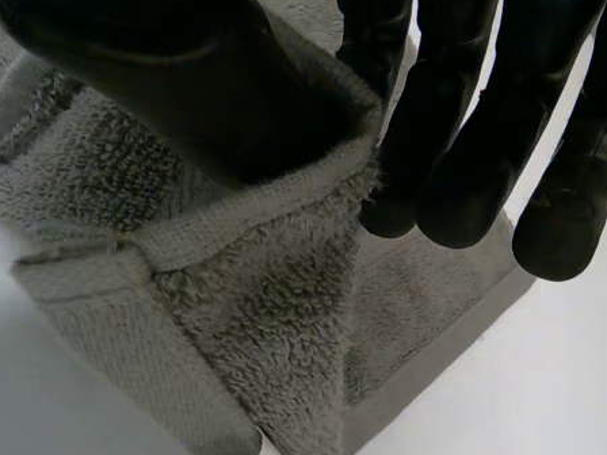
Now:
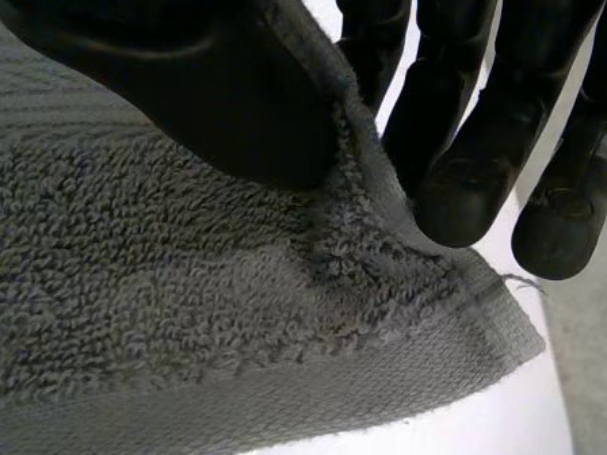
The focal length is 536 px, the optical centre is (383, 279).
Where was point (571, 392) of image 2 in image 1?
out of view
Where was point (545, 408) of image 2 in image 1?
out of view
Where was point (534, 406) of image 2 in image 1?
out of view
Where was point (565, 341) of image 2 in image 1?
out of view
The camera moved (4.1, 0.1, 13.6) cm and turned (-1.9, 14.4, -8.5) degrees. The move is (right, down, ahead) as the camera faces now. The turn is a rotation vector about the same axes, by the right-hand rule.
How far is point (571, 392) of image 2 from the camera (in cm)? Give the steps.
In image 1: out of view, so can't triangulate
Estimated depth ≈ 59.3 cm
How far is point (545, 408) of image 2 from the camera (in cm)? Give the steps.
In image 1: out of view, so can't triangulate
Estimated depth ≈ 53.5 cm
